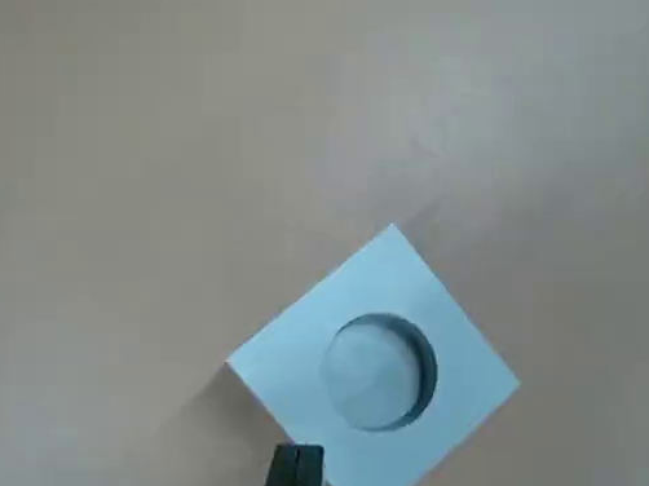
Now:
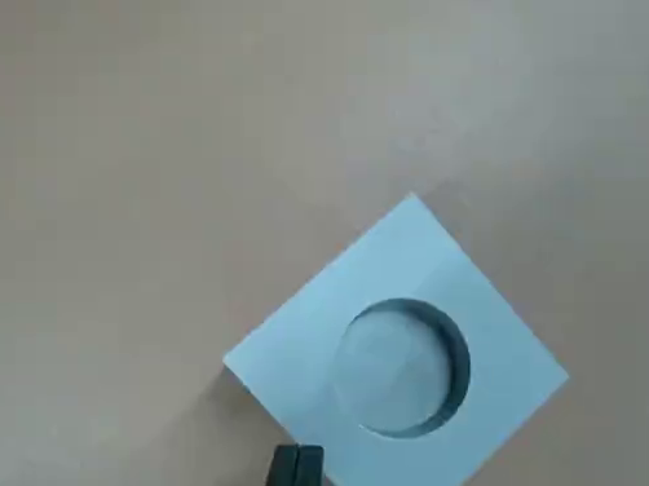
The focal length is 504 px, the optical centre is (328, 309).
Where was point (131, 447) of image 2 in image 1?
[134, 442]
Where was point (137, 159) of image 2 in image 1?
[148, 182]
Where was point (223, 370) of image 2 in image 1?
[222, 370]
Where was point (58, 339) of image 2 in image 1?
[71, 342]
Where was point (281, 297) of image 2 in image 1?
[273, 309]
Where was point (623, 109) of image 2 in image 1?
[578, 151]
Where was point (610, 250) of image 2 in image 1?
[565, 274]
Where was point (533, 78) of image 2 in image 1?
[500, 121]
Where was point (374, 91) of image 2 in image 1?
[360, 128]
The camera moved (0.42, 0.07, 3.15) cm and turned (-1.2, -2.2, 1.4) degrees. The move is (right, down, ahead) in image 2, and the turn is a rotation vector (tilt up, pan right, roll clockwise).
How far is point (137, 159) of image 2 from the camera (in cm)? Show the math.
In image 1: (148, 182)
Lens distortion: small
Without the rotation = (148, 182) rotated by (1.2, 2.2, -1.4) degrees = (165, 177)
Parallax in x = 165 − 137 = 28 px
Pixels from centre = 165 − 328 = -163 px
Depth = (focal length × move right − pixels from centre × move ahead) / parallax = (504 × 0.42 − (-163) × 3.15) / 28 = (211.68 − (-513.45)) / 28 = 725.13 / 28 = 25.9 cm
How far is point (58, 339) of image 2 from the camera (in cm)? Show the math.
In image 1: (71, 342)
Lens distortion: small
Without the rotation = (71, 342) rotated by (1.2, 2.2, -1.4) degrees = (96, 337)
Parallax in x = 96 − 58 = 38 px
Pixels from centre = 96 − 328 = -232 px
Depth = (focal length × move right − pixels from centre × move ahead) / parallax = (504 × 0.42 − (-232) × 3.15) / 38 = (211.68 − (-730.8)) / 38 = 942.48 / 38 = 24.8 cm
